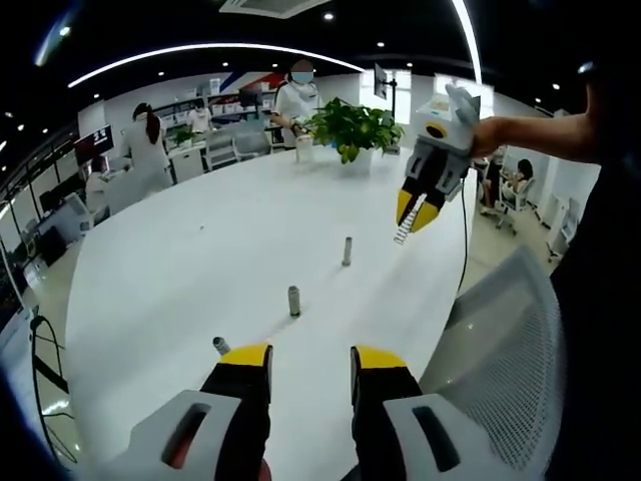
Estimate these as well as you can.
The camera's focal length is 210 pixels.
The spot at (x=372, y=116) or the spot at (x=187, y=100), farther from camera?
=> The spot at (x=187, y=100)
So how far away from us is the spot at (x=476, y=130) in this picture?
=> About 193 millimetres
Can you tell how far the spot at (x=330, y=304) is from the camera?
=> About 328 millimetres
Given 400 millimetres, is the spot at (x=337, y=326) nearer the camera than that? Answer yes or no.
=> Yes
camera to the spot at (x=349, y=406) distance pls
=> About 198 millimetres
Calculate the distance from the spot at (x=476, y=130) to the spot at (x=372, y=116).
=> About 586 millimetres
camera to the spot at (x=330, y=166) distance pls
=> About 972 millimetres
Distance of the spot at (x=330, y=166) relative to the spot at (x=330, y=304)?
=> About 809 millimetres
